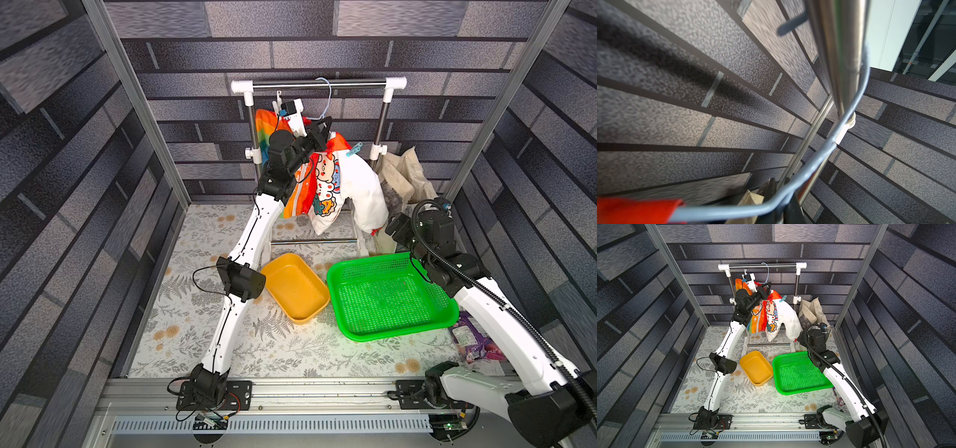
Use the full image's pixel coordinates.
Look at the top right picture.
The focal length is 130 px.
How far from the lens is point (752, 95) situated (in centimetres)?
31.9

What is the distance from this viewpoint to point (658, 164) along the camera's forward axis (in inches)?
8.97

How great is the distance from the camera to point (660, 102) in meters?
0.192

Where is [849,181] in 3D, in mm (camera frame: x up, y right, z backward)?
(-289, 312, -551)

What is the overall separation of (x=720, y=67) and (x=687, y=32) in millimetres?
64

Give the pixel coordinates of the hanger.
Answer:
(721, 212)

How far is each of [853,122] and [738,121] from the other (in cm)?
25.2

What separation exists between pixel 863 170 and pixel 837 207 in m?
0.189

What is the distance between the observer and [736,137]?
0.339 m

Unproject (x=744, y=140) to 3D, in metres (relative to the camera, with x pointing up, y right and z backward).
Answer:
(-0.081, -0.100, -0.369)

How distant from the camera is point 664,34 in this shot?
0.165 metres

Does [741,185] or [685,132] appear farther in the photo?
[741,185]

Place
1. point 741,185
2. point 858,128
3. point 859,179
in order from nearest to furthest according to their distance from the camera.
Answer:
1. point 741,185
2. point 859,179
3. point 858,128

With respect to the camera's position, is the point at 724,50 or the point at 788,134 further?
the point at 788,134

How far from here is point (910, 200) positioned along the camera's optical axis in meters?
0.447

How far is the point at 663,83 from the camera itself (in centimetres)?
18.5

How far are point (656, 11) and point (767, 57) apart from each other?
0.635 feet

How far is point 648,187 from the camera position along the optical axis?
0.232 metres
